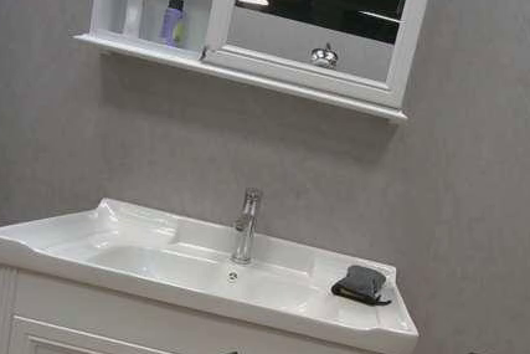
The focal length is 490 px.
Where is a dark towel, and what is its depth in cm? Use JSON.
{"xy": [361, 282], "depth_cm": 118.3}
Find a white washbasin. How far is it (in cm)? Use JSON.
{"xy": [52, 246], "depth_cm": 94.4}
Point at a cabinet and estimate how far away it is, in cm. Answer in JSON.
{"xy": [222, 11], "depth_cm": 111.5}
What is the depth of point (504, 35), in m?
1.208
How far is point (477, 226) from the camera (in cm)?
129.6
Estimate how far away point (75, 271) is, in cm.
86.1
